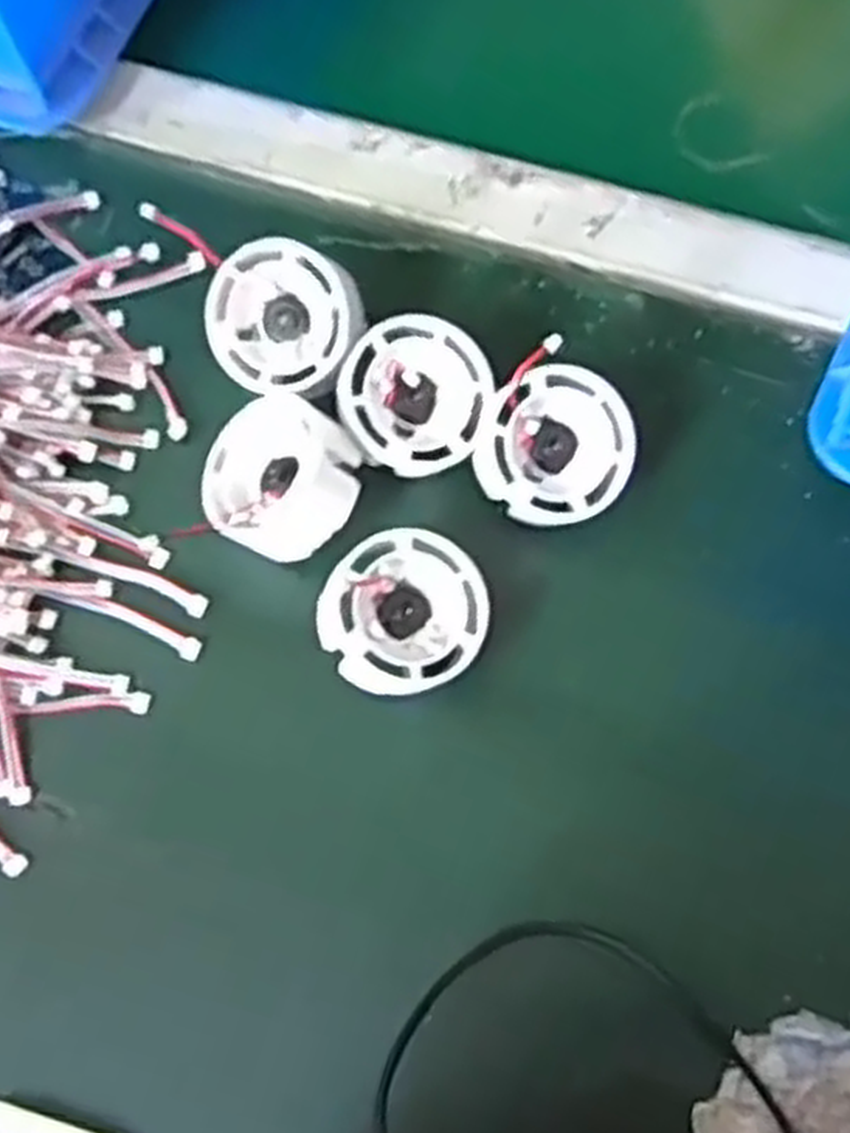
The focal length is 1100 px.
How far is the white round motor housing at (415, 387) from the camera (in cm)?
40.4
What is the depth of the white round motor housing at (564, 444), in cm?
40.1
